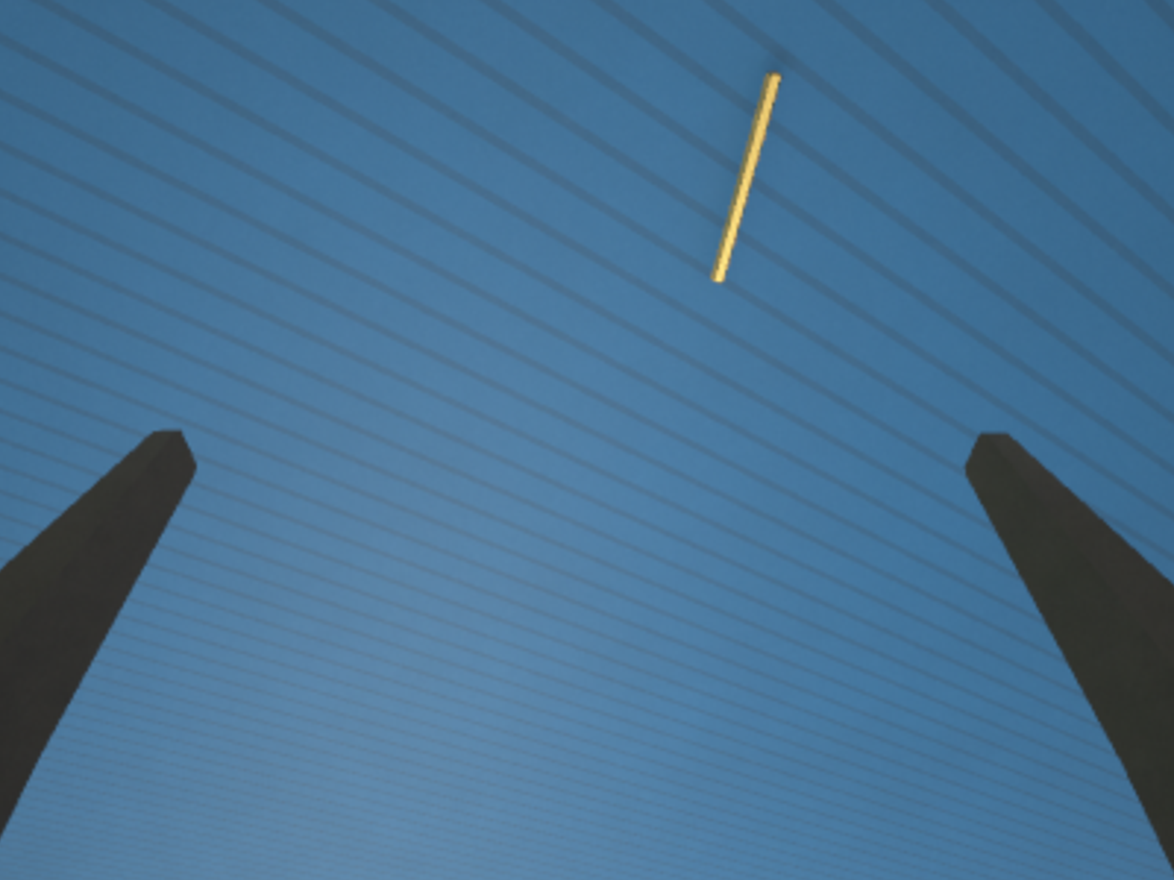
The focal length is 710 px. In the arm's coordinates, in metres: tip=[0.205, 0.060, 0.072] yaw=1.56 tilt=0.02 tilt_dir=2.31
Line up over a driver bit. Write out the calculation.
Driver bit: pixel (746, 174)
Spot straight below the gripper: (576, 183)
Error right in the image ≈ 0.042 m
Error up in the image ≈ 0.003 m
Image right, in the arm's axes = (cos(yaw), sin(yaw)) = (cos(1.56), sin(1.56)) = (0.011, 1.000)
Image up, in the arm's axes = (-sin(yaw), cos(yaw)) = (-1.000, 0.011)
Move = error right · image right + error up · image up = 0.042 · (0.011, 1.000) + 0.003 · (-1.000, 0.011) = (-0.003, 0.042) m
Goal = tip + move = (0.205, 0.060) + (-0.003, 0.042) = (0.202, 0.102) m
Length of the move = √((-0.003)² + 0.042²) = 0.042 m
Already lined up (within 0.02 m)? 0.042 ≥ 0.02, so no
